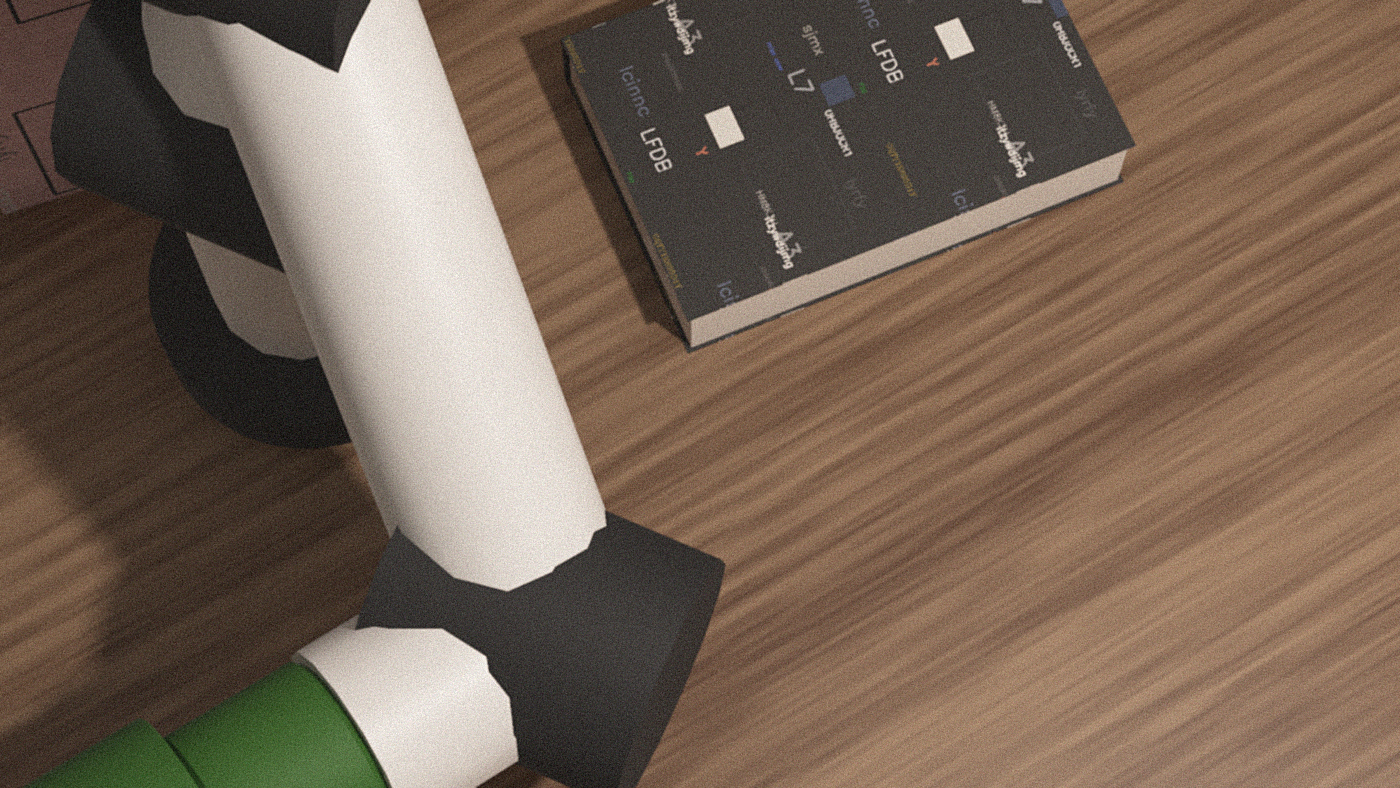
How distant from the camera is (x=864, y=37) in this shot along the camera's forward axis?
3.608 feet

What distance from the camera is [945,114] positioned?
1.089 metres

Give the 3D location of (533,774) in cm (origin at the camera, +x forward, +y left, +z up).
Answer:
(104.3, 5.8, -13.3)

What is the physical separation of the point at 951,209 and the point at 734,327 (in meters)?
0.090

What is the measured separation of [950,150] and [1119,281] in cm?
8.2

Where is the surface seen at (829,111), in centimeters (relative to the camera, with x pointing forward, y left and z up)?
(109.0, -4.7, 10.3)

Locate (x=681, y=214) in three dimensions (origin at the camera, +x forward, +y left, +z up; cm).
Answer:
(107.6, 0.7, 6.5)

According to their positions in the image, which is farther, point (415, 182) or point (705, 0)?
point (705, 0)

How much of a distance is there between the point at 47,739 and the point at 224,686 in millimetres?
64

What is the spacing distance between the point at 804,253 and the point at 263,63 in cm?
27.8

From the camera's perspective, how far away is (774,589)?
1.065 m

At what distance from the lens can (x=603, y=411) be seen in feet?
3.566

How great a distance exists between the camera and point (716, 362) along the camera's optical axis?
1.093 metres

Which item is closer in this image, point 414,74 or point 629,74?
point 414,74

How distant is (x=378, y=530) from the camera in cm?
107.2

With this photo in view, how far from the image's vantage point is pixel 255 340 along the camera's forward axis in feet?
3.436

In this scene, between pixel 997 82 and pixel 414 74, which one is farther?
pixel 997 82

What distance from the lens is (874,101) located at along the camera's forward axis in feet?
3.580

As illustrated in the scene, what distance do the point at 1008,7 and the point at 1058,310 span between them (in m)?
0.114

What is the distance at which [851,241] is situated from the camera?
1.073 meters
